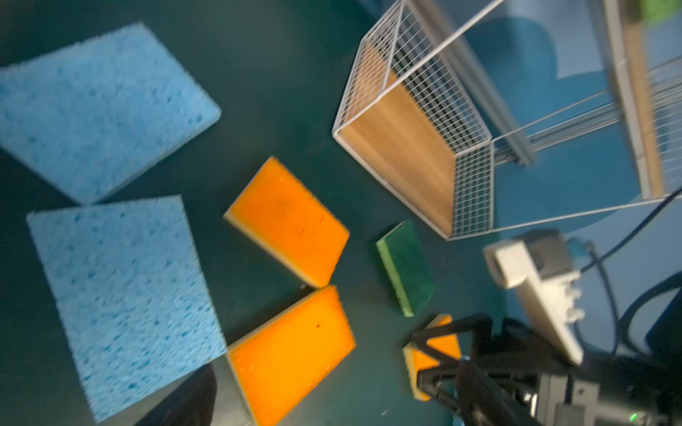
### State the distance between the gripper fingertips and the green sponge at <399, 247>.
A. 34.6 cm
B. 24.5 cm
B

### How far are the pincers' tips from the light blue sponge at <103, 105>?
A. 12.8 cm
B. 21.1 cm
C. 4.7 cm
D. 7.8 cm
B

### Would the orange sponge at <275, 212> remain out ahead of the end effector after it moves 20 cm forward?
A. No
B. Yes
A

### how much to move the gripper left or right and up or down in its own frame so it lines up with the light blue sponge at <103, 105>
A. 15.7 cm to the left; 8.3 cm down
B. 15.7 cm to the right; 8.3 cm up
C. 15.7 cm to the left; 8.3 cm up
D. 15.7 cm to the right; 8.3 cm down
C

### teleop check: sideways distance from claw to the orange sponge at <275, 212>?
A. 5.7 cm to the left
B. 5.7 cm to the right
A

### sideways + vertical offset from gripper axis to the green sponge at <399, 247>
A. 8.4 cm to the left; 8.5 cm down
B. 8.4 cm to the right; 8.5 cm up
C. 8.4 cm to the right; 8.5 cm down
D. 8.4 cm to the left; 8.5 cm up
C

